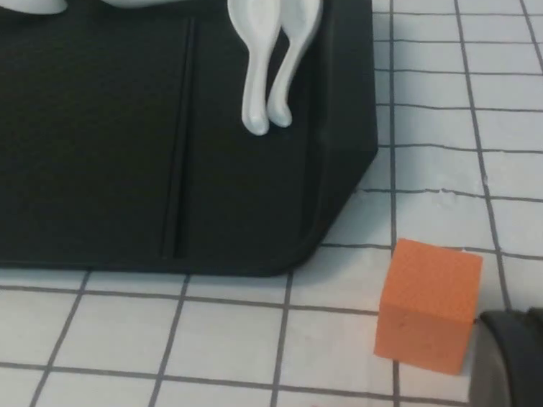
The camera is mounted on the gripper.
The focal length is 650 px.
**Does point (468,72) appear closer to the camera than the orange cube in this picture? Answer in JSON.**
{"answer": false}

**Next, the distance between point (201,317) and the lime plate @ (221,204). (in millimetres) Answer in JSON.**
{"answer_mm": null}

